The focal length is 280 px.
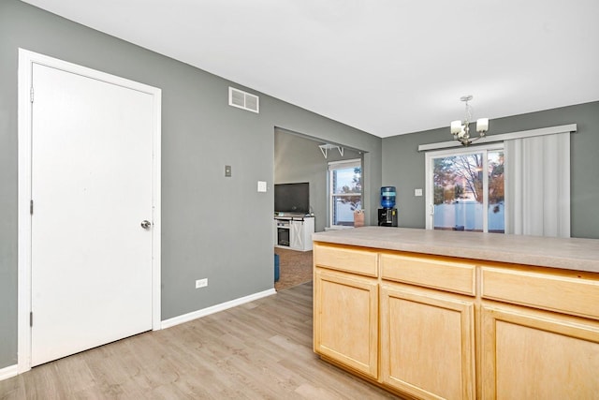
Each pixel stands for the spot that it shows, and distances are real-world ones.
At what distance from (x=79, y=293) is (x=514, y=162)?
224 inches

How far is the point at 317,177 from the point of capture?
6953mm

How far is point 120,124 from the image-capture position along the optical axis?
229 cm

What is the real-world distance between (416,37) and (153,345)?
3.34 m

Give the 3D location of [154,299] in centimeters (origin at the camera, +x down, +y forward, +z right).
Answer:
(88, 247, -128)

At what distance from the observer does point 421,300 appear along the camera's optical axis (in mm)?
1472

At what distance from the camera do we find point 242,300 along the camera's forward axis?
3150 mm

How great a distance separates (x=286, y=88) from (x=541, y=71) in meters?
2.77

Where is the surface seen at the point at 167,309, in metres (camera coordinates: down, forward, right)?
(1.01, 2.55, -1.22)

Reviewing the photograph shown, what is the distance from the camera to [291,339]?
230cm

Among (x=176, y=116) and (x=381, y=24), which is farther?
(x=176, y=116)

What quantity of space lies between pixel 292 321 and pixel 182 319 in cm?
104

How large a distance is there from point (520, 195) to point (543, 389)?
13.4 ft

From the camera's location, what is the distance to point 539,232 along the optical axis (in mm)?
4137

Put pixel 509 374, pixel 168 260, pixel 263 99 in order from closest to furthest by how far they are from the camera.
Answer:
pixel 509 374
pixel 168 260
pixel 263 99

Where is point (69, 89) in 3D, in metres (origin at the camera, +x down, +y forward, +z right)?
(-0.82, 2.06, -1.70)

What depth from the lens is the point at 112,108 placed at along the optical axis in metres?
2.25

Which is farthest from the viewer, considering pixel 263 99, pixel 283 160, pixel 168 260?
pixel 283 160

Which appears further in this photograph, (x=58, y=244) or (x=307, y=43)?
(x=307, y=43)

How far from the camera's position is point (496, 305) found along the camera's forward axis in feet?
4.15

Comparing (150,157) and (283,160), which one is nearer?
(150,157)

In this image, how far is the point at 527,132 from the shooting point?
425 centimetres

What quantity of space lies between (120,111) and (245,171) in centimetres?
133
